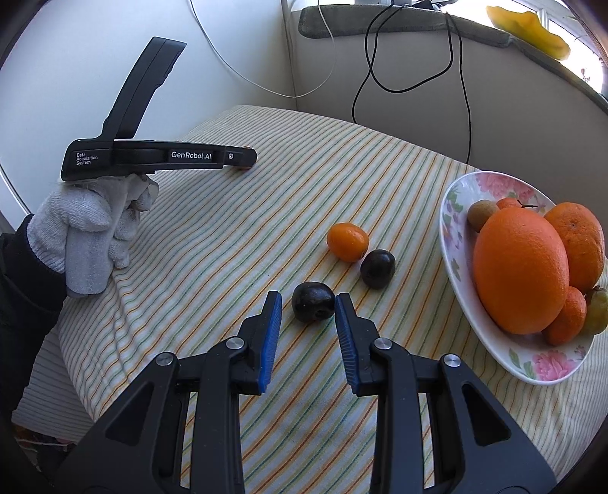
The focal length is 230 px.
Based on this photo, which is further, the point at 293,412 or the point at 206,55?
the point at 206,55

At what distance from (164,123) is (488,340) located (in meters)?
0.471

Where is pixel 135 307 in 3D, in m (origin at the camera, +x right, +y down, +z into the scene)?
(-0.130, 0.052, 0.141)

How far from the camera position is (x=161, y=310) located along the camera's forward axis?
0.460 feet

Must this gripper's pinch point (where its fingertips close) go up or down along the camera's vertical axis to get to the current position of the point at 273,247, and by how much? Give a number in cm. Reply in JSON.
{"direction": "up", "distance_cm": 3.1}

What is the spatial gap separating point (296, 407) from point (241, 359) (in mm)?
55

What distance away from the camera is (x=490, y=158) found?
1.039 ft

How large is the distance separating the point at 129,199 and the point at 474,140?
500mm

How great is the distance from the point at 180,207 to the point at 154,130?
21.7 cm

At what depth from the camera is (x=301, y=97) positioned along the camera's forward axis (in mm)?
500

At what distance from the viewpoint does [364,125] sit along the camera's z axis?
1.487ft

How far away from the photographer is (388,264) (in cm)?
13.1

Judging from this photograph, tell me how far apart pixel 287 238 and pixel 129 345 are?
14.7cm

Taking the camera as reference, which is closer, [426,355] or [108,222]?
[426,355]

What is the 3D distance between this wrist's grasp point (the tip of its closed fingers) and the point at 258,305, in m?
0.032

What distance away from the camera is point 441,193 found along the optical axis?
18.6 cm

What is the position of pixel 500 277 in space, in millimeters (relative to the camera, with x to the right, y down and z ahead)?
(98, 19, 86)

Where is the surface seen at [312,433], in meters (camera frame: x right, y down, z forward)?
(0.004, 0.098, 0.089)

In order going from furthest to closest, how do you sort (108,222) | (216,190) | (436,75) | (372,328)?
(436,75)
(216,190)
(108,222)
(372,328)

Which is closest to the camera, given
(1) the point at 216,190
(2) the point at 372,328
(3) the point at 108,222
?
(2) the point at 372,328

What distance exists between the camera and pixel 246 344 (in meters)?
0.076

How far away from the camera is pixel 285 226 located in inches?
7.09

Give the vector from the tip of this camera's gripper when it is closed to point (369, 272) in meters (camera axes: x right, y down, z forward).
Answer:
(0.037, -0.017, 0.005)

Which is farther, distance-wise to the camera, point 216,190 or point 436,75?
point 436,75

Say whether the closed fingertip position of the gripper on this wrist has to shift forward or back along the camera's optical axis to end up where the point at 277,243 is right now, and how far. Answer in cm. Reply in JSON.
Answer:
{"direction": "forward", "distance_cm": 4.2}

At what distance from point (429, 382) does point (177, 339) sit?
5.60 inches

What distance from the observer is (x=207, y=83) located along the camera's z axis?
0.332 meters
